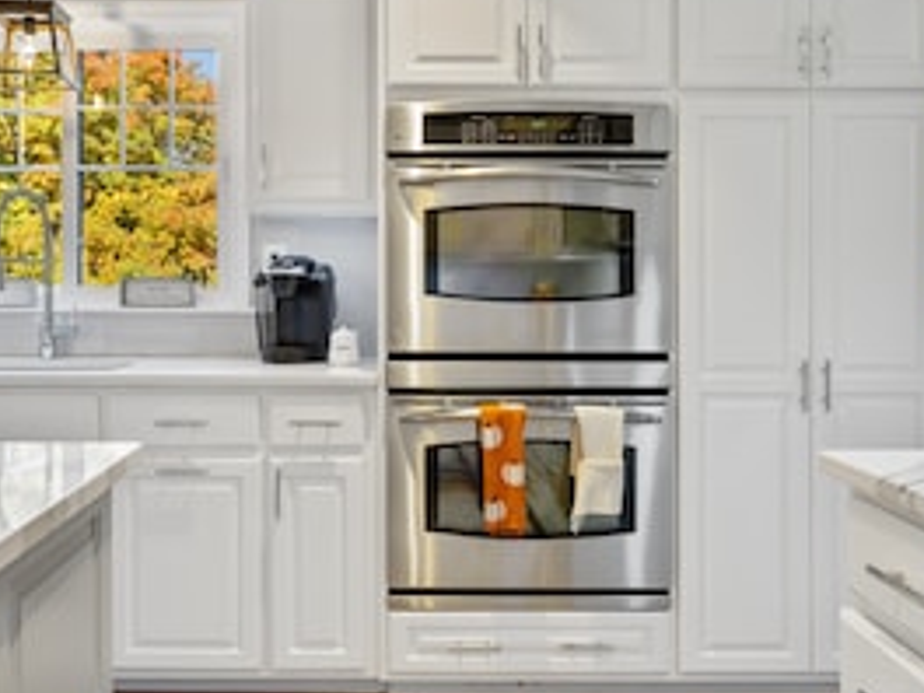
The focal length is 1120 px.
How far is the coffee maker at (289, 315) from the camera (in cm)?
349.5
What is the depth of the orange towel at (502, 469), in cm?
312.5
